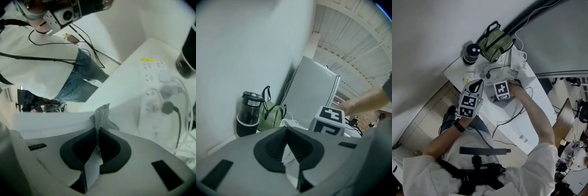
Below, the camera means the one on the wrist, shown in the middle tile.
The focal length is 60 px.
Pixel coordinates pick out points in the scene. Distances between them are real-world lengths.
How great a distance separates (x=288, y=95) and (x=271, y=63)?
0.450 metres

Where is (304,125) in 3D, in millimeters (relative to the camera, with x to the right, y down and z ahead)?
(166, 405, 815)

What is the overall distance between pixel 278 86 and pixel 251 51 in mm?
520

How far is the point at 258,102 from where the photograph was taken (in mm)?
199

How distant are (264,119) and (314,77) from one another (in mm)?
732

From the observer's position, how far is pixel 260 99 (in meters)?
0.209

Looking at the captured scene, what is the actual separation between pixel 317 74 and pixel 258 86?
70.0cm

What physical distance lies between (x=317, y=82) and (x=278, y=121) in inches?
25.63

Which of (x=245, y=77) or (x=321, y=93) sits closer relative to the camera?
(x=245, y=77)

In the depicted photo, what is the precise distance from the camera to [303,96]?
747 millimetres

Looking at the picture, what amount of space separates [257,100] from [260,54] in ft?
0.779

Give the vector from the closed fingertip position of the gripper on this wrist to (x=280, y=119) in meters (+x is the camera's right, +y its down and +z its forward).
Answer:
(-0.107, 0.125, 0.336)

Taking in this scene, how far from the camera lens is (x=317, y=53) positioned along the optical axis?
2.329 m

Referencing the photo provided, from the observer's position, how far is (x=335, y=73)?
3212 millimetres

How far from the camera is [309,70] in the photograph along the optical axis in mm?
699

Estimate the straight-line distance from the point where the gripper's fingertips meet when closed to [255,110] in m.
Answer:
0.175

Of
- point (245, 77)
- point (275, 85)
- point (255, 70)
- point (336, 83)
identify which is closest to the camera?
point (245, 77)

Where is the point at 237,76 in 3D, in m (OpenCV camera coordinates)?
(-0.220, -0.086, 0.159)

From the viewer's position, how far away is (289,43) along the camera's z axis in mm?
426

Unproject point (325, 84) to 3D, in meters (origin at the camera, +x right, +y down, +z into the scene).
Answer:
(0.428, -0.187, 0.740)

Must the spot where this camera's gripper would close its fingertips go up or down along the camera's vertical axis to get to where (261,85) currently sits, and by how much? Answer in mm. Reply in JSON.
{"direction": "up", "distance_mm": 134}

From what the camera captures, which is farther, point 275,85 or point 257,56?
point 275,85

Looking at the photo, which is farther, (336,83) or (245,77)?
(336,83)

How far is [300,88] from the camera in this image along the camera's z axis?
2.395 feet

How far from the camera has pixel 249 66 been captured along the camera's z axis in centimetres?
19.6

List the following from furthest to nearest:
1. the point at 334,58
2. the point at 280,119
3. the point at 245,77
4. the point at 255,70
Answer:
the point at 334,58 > the point at 280,119 > the point at 255,70 > the point at 245,77

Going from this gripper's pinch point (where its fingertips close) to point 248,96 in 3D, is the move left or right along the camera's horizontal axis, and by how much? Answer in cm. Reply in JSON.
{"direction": "left", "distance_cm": 15.7}
